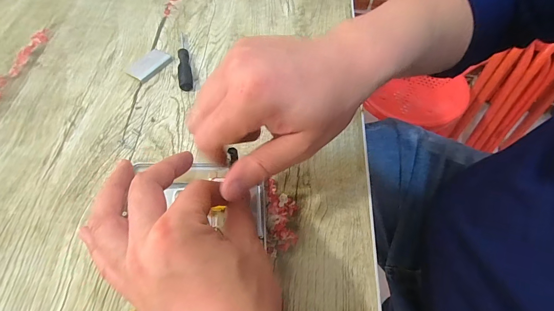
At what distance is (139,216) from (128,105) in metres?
0.202

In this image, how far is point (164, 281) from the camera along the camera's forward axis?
16.4 centimetres

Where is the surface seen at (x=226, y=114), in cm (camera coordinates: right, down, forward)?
(-3.1, -2.5, 19.2)

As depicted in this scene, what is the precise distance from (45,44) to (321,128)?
40.0 cm

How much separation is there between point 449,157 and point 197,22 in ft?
1.310

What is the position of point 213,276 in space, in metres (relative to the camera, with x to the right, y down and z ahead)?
(-0.034, 0.064, 0.165)

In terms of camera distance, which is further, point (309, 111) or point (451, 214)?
point (451, 214)

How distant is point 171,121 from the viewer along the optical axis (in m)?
0.341

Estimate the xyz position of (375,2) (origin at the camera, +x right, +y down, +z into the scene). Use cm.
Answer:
(34.3, -53.3, 108.2)

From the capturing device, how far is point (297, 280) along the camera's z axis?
25.7 cm

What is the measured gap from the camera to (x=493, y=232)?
0.281m

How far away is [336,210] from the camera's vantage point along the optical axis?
288mm

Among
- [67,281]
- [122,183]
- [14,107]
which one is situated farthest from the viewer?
[14,107]

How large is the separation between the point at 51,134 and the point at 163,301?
0.858 feet

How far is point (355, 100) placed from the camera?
0.216 meters

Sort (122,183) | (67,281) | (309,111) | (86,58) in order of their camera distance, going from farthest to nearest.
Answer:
(86,58)
(67,281)
(122,183)
(309,111)

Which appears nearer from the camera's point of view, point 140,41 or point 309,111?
point 309,111

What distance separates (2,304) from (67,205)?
3.37 inches

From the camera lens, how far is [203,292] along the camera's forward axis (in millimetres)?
162

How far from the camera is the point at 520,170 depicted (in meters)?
0.281

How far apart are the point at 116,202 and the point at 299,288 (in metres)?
0.154

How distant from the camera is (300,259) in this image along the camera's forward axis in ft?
0.871

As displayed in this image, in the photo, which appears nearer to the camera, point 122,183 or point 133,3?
point 122,183
